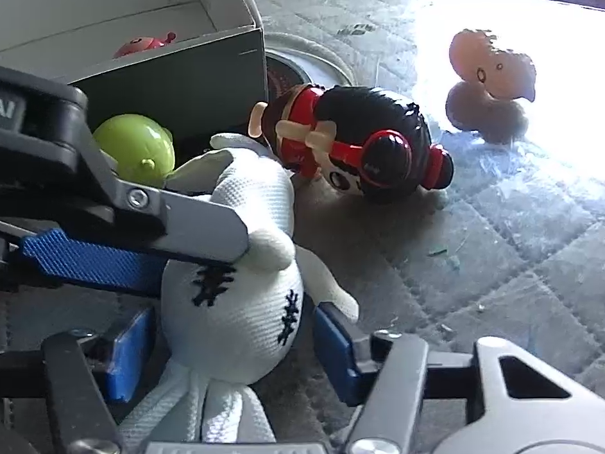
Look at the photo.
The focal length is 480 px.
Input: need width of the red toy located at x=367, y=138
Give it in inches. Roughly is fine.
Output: 2 inches
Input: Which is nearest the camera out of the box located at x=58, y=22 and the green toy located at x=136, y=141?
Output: The green toy
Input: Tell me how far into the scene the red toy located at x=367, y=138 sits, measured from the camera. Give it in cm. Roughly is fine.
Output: 19 centimetres
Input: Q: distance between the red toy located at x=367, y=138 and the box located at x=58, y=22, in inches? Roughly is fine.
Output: 13 inches
